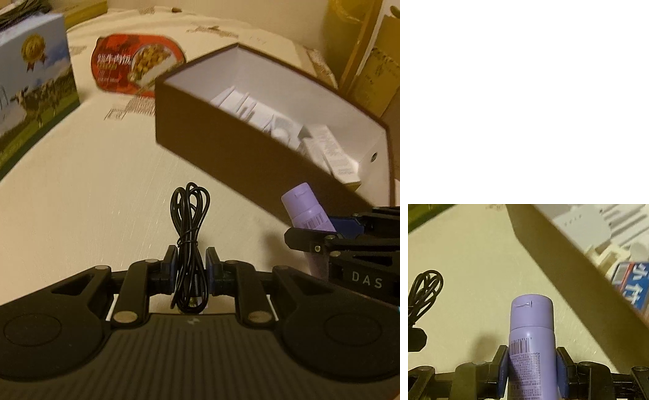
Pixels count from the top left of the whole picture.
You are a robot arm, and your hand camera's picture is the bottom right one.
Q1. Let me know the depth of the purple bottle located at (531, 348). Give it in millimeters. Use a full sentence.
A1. The purple bottle located at (531, 348) lies at roughly 127 mm from the camera.

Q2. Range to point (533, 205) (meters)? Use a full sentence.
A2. From where the picture was taken, point (533, 205) is about 0.22 m away.

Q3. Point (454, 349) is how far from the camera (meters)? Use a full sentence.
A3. Measured from the camera, point (454, 349) is 0.29 m away.

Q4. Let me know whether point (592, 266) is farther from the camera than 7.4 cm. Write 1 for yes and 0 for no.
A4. 1

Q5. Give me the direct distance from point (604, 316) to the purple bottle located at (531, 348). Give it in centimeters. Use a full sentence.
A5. Taking depth into account, point (604, 316) and the purple bottle located at (531, 348) are 9 cm apart.

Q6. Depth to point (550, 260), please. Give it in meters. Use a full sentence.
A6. Point (550, 260) lies at roughly 0.27 m from the camera.

